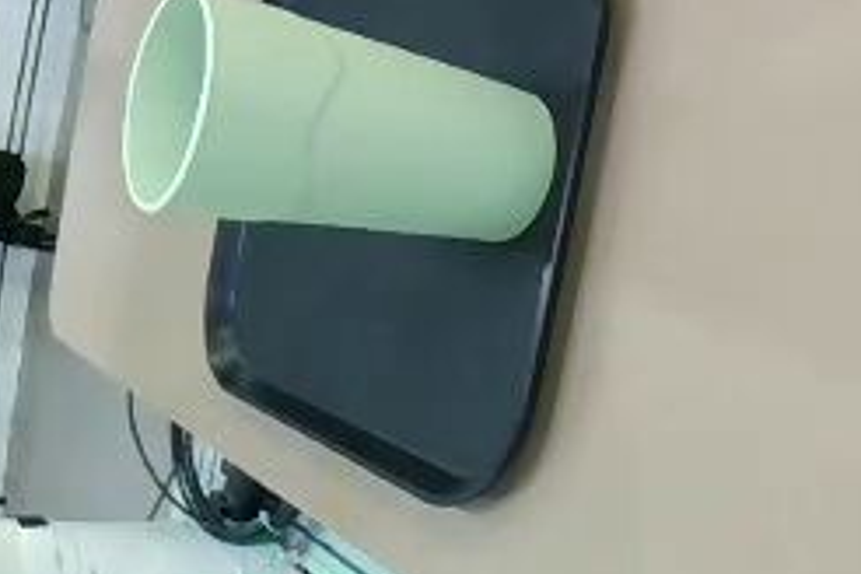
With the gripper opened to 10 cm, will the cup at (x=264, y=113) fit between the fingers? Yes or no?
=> yes
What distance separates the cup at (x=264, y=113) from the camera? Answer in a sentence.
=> From the lens, the cup at (x=264, y=113) is about 43.1 cm away.
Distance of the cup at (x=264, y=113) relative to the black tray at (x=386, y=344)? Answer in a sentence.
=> The real-world distance between the black tray at (x=386, y=344) and the cup at (x=264, y=113) is approximately 20.4 cm.
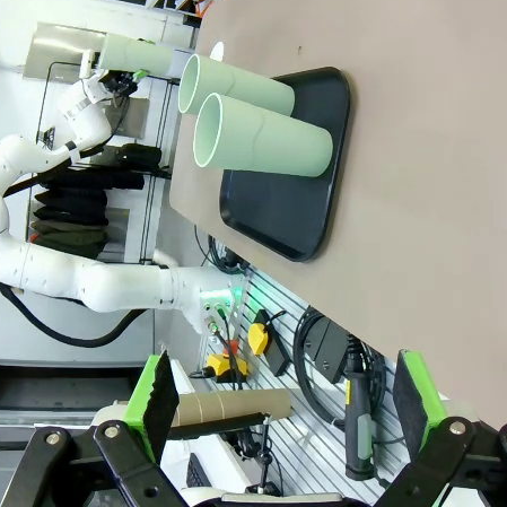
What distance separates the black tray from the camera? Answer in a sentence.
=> From the lens, the black tray is about 61.2 cm away.
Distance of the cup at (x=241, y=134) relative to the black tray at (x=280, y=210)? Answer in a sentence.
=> The real-world distance between the black tray at (x=280, y=210) and the cup at (x=241, y=134) is approximately 19.7 cm.
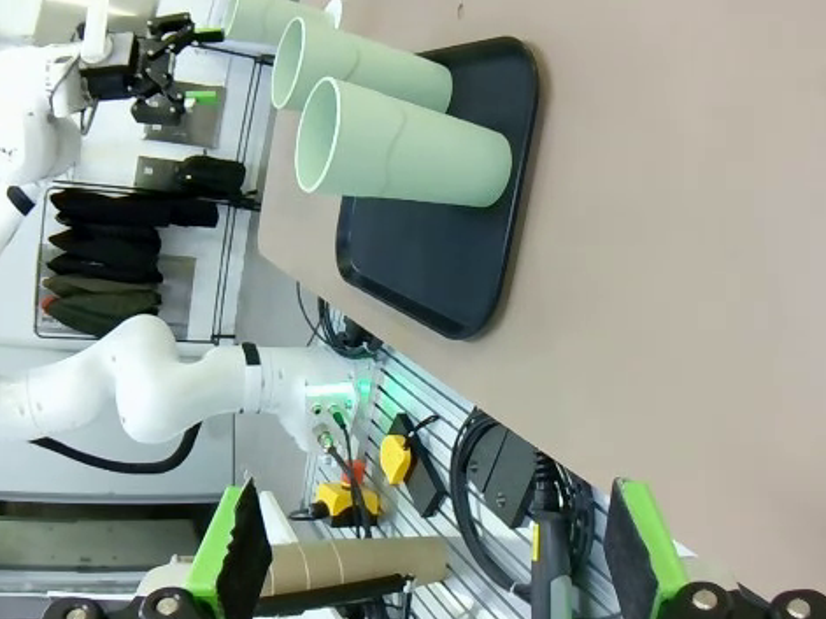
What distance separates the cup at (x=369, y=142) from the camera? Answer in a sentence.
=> From the lens, the cup at (x=369, y=142) is about 43.1 cm away.
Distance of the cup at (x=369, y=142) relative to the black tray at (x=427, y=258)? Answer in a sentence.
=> The real-world distance between the black tray at (x=427, y=258) and the cup at (x=369, y=142) is approximately 20.3 cm.
